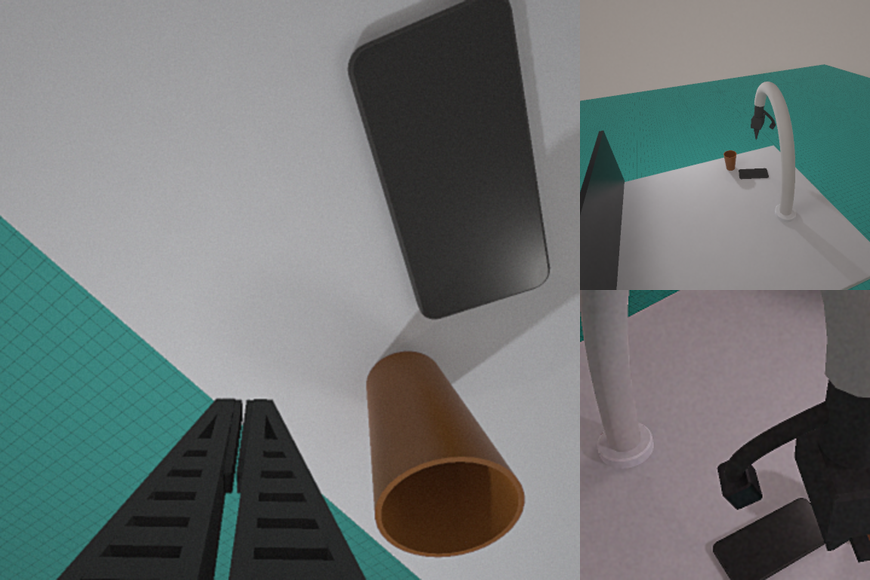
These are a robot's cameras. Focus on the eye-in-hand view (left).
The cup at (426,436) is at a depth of 23 centimeters.
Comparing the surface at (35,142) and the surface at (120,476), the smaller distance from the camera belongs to the surface at (35,142).
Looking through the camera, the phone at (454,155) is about 24 centimeters away.
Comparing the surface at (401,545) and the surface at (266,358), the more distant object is the surface at (266,358).
